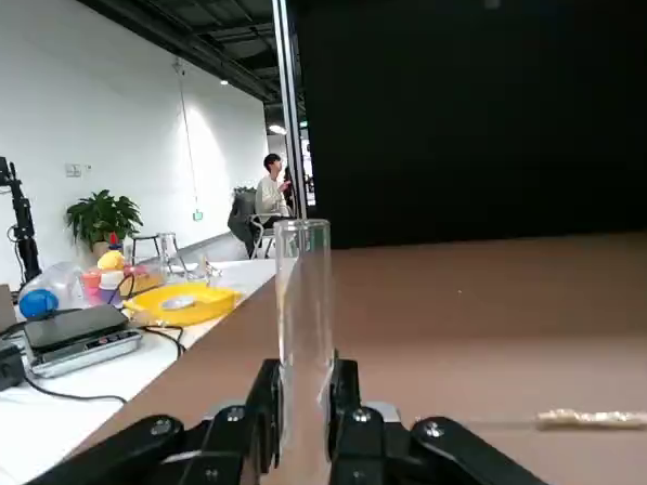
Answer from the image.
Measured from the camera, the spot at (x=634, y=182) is 116.7 cm away.
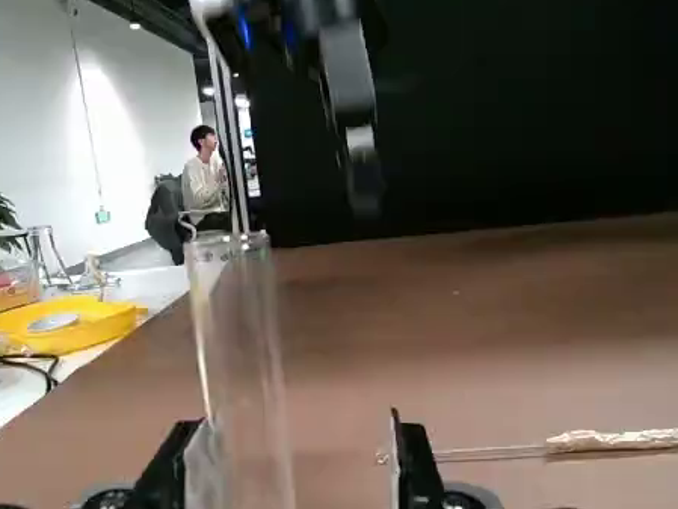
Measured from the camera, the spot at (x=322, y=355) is 59.2 cm away.
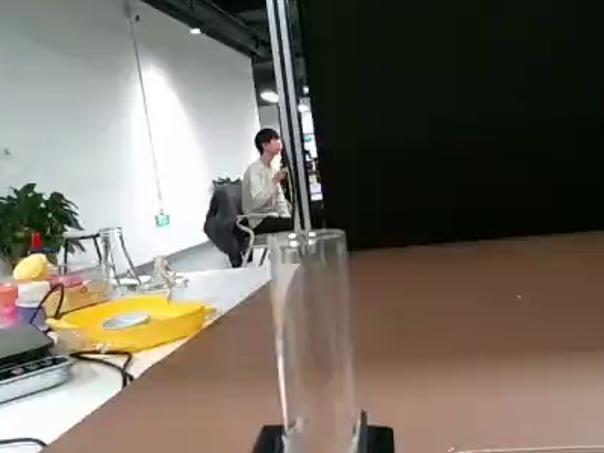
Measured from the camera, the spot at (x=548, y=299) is 71.7 cm away.
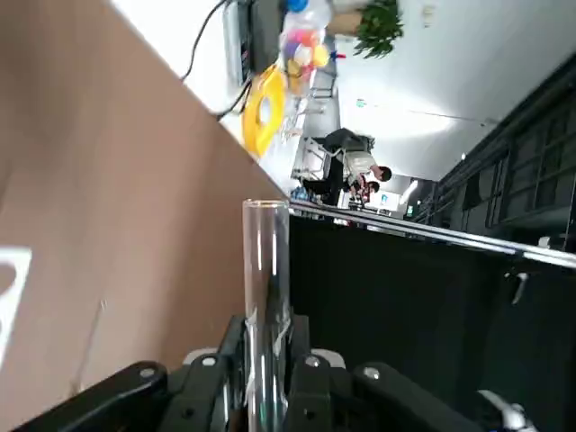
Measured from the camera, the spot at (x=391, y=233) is 134.6 cm away.
